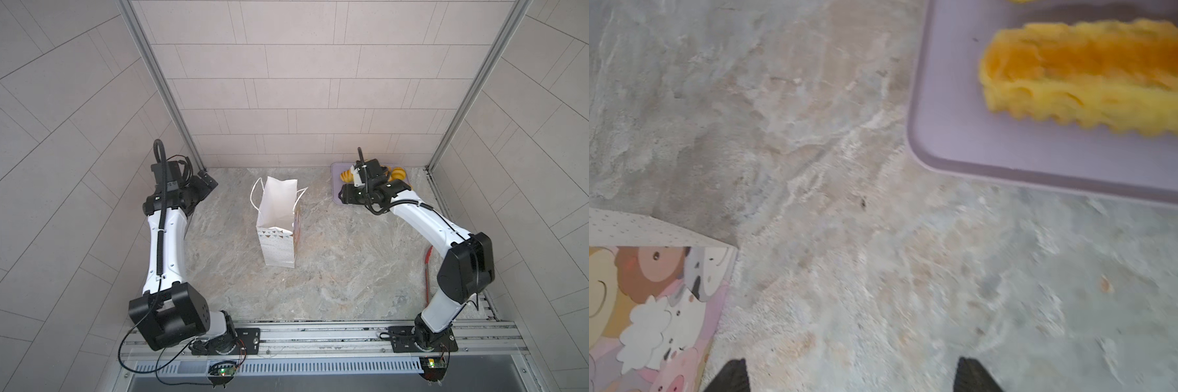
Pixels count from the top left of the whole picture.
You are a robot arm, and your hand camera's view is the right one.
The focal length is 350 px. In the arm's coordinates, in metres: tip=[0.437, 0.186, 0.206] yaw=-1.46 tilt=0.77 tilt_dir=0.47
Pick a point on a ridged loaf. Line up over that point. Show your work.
Ridged loaf: pixel (1109, 80)
Where the gripper would land: (922, 310)
Offset right in the image ≈ 0.125 m
Offset up in the image ≈ 0.132 m
Image right, in the arm's axes = (cos(yaw), sin(yaw)) = (cos(-1.46), sin(-1.46)) = (0.111, -0.994)
Image up, in the arm's axes = (-sin(yaw), cos(yaw)) = (0.994, 0.111)
Move = offset right × image right + offset up × image up = 0.125 × (0.111, -0.994) + 0.132 × (0.994, 0.111) = (0.145, -0.110) m
New position = tip + move = (0.437, 0.186) + (0.145, -0.110) = (0.582, 0.076) m
Distance to move = √(0.145² + (-0.110)²) = 0.182 m
Lined up before the move (within 0.02 m)? 0.182 ≥ 0.02, so no
